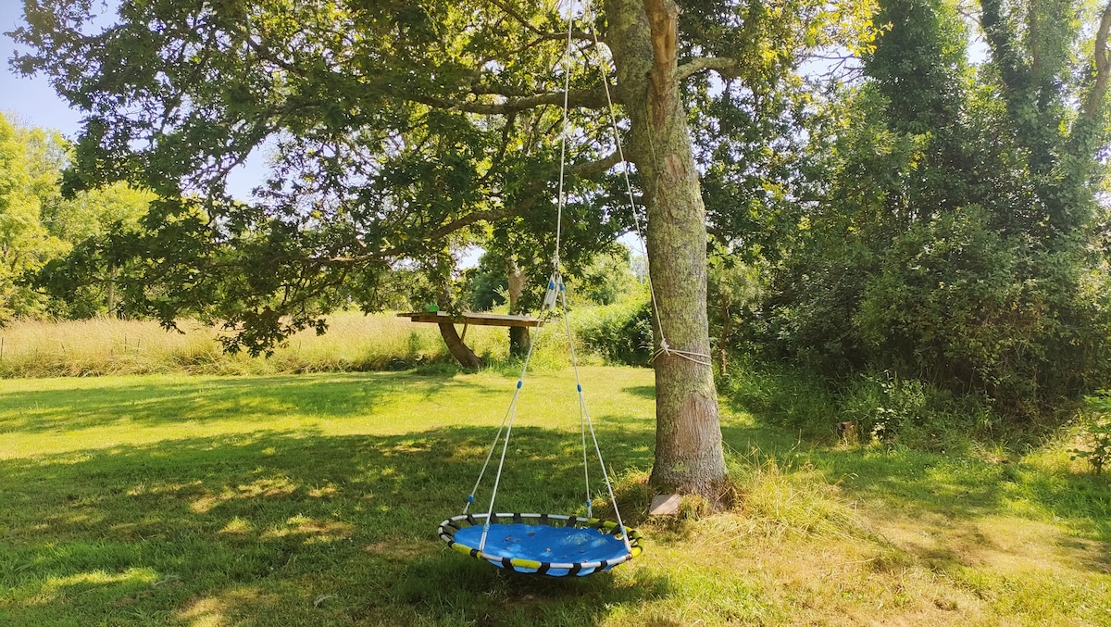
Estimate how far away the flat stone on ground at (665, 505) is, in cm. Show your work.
Endpoints: (650, 505), (680, 504)
Actual span ~ 19.5 cm
Span in pixels = sqrt((680 - 650)**2 + (505 - 504)**2) = 30 px
Focal length ~ 610 px
Depth = focal length * actual span / span in pixels = 610 * 19.5 / 30 = 396.5 cm
